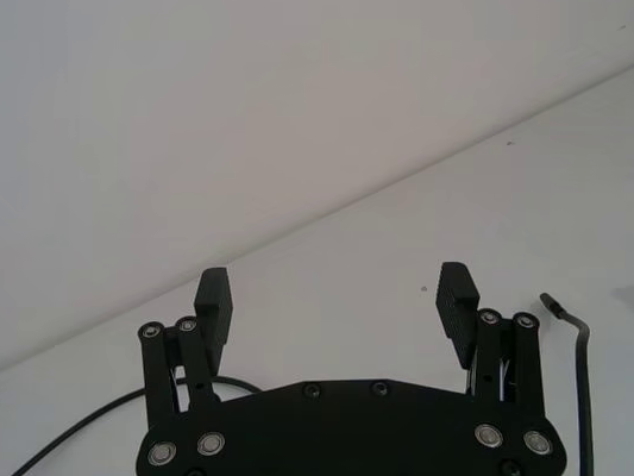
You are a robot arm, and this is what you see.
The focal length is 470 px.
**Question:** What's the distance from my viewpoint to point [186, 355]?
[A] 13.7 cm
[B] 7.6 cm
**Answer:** A

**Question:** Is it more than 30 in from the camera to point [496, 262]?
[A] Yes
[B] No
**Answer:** B

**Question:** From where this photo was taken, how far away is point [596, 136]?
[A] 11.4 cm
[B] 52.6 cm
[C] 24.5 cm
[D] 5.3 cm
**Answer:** B

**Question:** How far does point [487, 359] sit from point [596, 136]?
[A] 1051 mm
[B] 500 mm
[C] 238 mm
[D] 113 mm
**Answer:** B

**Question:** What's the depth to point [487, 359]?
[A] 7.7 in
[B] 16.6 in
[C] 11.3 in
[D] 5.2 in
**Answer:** D

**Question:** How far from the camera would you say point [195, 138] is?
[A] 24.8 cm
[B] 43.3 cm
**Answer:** B

